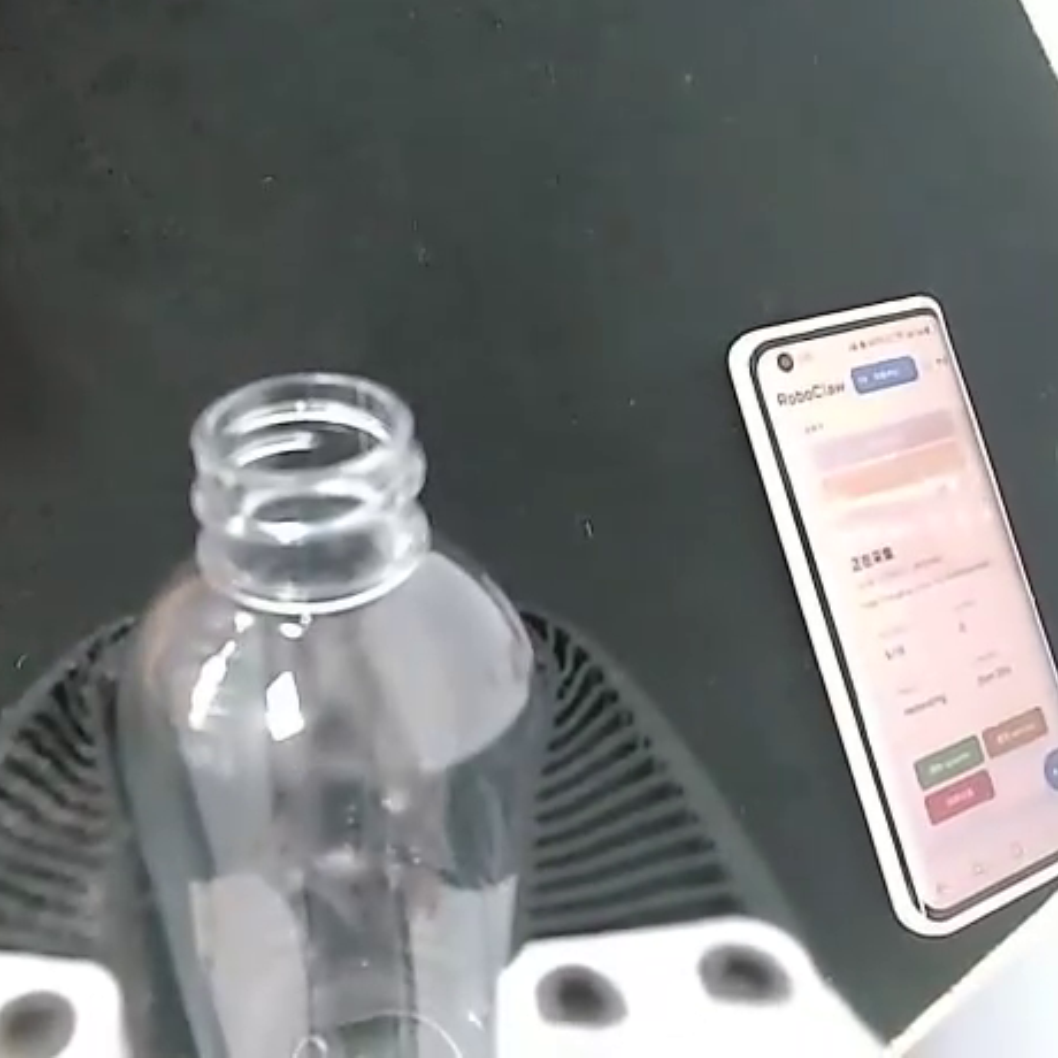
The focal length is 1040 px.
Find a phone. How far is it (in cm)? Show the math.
Pixel: (916, 622)
Edge pixels: (823, 316), (1011, 898)
Apparent size = sqrt((1011 - 823)^2 + (898 - 316)^2) = 612 px
Real size ≈ 16.0 cm
Depth = focal length * real size / apparent size = 1040 * 16.0 / 612 = 27.2 cm
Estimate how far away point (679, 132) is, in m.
0.28
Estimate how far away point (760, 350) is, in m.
0.28
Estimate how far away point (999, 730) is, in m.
0.28
